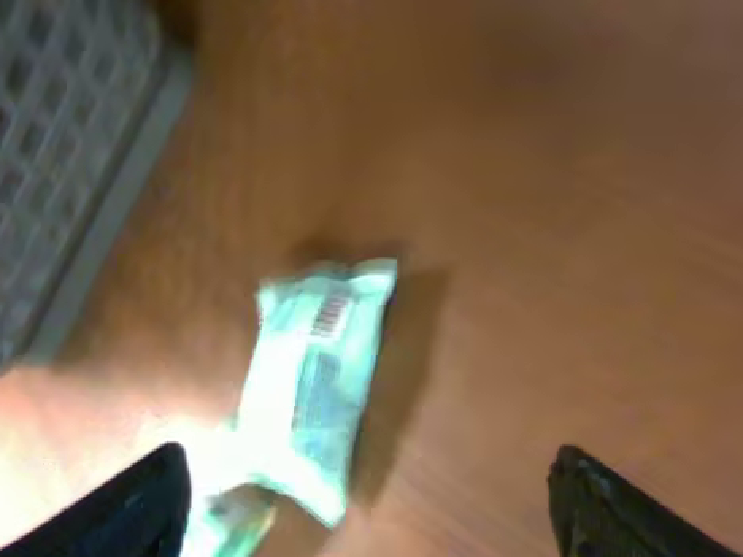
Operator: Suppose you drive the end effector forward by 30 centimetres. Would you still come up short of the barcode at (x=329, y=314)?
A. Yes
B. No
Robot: B
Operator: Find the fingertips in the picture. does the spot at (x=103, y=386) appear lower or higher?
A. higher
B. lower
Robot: A
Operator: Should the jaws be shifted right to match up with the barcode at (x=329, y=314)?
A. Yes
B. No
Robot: B
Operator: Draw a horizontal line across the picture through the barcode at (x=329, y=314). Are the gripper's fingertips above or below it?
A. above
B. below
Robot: B
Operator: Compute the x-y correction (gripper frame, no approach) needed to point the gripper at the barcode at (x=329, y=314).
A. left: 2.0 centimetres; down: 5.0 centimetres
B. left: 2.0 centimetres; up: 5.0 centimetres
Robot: A
